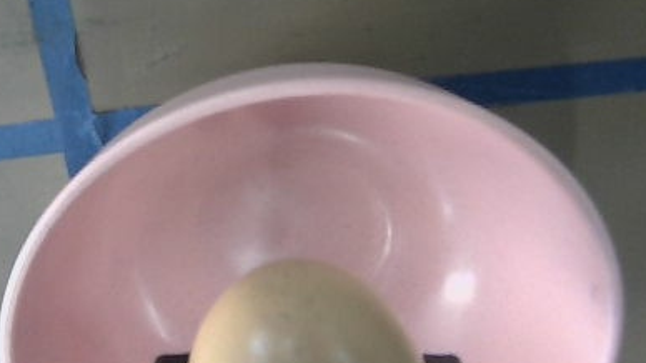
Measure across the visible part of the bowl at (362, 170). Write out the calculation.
Real size ~ 12.3 cm
Edge pixels: (11, 278), (611, 244)
Size in pixels = sqrt((611 - 11)**2 + (278 - 244)**2) = 601 px
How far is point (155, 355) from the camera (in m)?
0.209
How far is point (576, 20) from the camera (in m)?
0.196
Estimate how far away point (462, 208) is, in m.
0.196
